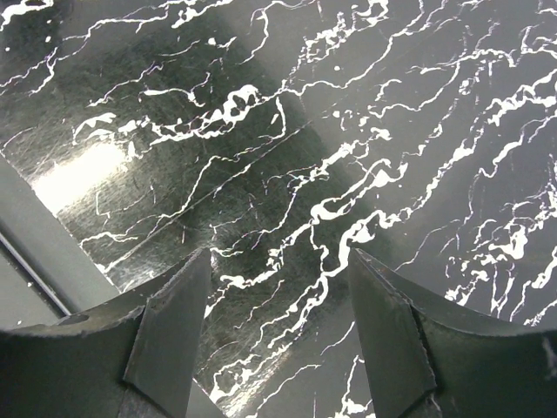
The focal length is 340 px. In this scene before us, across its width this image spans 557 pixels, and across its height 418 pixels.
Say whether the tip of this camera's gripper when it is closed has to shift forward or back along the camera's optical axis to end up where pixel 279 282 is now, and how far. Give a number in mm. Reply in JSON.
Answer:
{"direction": "forward", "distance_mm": 160}

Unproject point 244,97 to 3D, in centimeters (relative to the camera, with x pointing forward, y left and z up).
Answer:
(31.7, 3.4, 10.7)

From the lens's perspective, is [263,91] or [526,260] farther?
[526,260]

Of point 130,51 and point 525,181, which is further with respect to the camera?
point 525,181

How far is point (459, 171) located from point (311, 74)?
0.645ft

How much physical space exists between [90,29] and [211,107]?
0.386ft

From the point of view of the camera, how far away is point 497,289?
14.78 inches

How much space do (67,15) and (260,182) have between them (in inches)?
8.39

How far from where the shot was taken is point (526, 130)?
411mm

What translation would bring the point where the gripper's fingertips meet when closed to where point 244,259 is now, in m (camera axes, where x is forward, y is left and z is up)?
(0.154, 0.031, -0.022)

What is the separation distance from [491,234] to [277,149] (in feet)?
0.86

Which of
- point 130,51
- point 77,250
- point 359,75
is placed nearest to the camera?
point 77,250

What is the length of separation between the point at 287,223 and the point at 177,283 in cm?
21.5

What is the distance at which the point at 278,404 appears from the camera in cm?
29.9

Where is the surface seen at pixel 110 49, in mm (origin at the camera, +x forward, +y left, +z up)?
(289, 146, 140)

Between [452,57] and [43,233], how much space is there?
45.0 centimetres

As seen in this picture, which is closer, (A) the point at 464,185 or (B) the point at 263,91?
(B) the point at 263,91

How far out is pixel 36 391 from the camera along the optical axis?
0.05 meters

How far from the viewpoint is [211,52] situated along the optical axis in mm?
312

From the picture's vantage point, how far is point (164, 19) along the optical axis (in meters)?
0.30

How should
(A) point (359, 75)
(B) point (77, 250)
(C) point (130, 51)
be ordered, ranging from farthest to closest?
(A) point (359, 75) > (C) point (130, 51) > (B) point (77, 250)

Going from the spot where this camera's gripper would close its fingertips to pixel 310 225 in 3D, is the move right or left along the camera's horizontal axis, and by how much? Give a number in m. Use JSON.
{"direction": "right", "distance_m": 0.028}

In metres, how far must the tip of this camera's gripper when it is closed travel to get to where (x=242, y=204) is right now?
0.16

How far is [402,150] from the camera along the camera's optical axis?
35.9cm

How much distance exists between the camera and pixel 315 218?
324 millimetres

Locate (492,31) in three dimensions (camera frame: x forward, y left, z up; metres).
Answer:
(0.411, -0.256, 0.221)

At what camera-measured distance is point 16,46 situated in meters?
0.27
